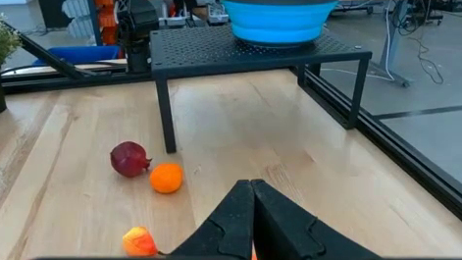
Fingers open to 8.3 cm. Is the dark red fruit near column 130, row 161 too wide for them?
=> No.
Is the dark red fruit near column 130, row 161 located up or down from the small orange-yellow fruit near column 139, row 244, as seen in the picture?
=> Up.
